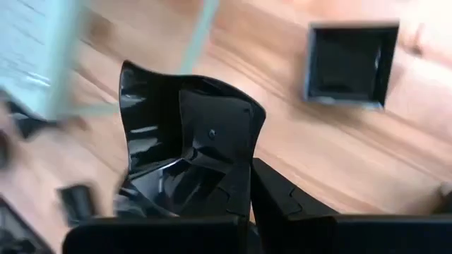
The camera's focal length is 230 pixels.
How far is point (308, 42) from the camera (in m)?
0.191
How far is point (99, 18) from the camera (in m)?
0.298
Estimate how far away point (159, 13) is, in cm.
26.1
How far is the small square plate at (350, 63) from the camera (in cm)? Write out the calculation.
Physical size ≈ 6.6 cm
Opposite edges: (347, 103), (354, 22)
Size in the image = sqrt((354 - 347)^2 + (103 - 22)^2) = 81 px
Distance from the camera = focal length * physical size / size in the image = 230 * 6.6 / 81 = 18.7 cm
